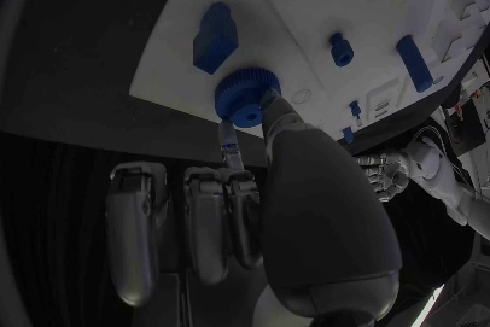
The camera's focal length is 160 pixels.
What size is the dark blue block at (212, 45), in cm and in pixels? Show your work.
Real size ≈ 2.9 cm
Endpoints: (201, 69), (230, 12)
Size in the image = √((230 - 201)² + (69 - 12)²) = 64 px
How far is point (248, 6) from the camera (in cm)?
7.7
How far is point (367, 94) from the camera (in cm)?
20.2
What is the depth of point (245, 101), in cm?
12.8
